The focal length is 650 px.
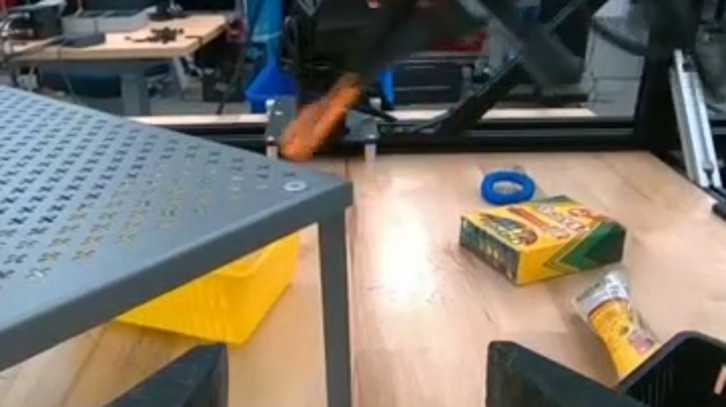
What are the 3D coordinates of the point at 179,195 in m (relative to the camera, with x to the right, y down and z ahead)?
(-0.070, -0.003, 0.244)

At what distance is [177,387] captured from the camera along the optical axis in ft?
0.271

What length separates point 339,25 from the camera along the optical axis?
2.137 ft

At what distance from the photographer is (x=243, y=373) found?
0.364m

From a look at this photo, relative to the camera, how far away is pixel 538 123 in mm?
783

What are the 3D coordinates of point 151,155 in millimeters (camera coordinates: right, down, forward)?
(-97, -22, 292)

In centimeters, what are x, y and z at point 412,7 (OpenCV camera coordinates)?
(2.6, -10.8, 37.7)

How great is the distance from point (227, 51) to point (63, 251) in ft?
8.025

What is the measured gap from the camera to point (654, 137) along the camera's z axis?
738 millimetres

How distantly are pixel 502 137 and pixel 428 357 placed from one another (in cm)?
40.7

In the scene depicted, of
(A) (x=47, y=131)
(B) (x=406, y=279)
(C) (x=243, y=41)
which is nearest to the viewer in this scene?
(A) (x=47, y=131)

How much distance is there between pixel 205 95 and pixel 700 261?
6.580ft

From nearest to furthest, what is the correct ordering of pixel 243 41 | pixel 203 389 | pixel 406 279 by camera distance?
pixel 203 389, pixel 406 279, pixel 243 41

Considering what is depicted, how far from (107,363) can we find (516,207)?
327mm

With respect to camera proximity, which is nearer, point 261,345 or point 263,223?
point 263,223

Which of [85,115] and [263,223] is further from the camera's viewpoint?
[85,115]

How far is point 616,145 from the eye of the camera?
29.52 inches

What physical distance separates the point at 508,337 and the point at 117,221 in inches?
10.37

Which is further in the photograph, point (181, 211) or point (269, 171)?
point (269, 171)

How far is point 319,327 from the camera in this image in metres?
0.411

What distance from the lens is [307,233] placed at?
0.541 m

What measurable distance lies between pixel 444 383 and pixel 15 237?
0.239m

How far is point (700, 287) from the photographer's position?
0.467 m
